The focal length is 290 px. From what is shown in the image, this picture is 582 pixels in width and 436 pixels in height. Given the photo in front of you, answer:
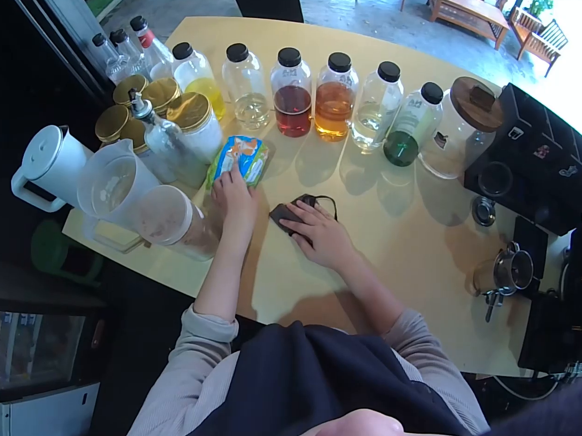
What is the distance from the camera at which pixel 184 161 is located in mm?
587

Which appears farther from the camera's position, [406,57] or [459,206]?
[406,57]

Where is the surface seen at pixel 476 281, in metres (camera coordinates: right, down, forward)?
(0.430, 0.142, 0.542)

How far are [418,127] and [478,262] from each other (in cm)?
33.8

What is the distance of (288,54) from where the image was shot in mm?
443

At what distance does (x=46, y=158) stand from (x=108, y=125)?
0.495 ft

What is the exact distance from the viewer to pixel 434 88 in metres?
0.42

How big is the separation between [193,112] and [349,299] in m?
0.47

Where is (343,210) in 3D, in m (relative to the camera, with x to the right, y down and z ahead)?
(0.113, -0.015, 0.600)

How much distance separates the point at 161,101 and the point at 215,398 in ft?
1.73

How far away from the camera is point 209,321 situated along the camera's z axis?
0.42m

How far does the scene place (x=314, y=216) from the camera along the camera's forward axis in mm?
556

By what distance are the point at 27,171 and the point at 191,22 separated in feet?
2.51

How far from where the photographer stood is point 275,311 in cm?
54.2

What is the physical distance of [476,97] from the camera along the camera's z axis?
42.5cm

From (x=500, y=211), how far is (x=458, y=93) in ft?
1.12

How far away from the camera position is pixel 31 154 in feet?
1.30

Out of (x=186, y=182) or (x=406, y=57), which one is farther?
(x=406, y=57)

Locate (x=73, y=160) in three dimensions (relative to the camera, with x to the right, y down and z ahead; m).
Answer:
(-0.438, -0.119, 0.450)

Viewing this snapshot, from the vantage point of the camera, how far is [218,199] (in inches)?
20.95
